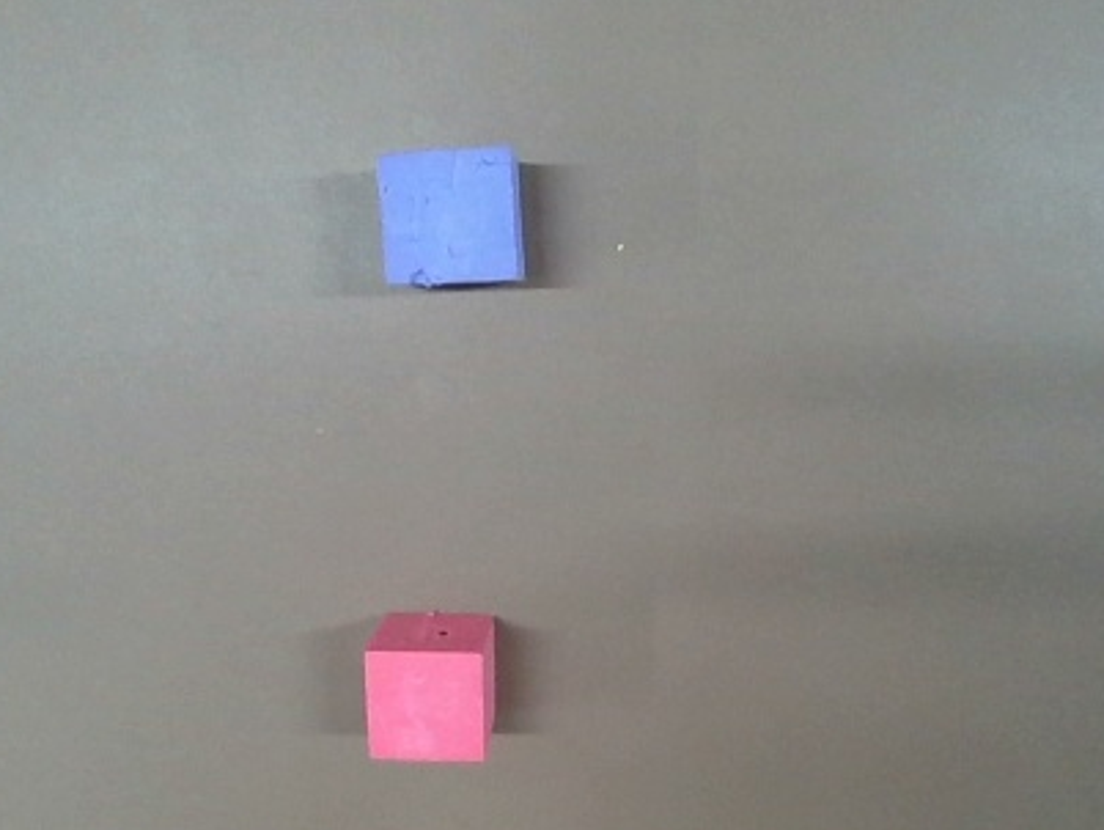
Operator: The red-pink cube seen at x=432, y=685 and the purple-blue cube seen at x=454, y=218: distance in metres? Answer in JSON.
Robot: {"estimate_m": 0.225}
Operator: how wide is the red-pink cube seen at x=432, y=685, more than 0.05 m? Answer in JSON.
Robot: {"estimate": true}
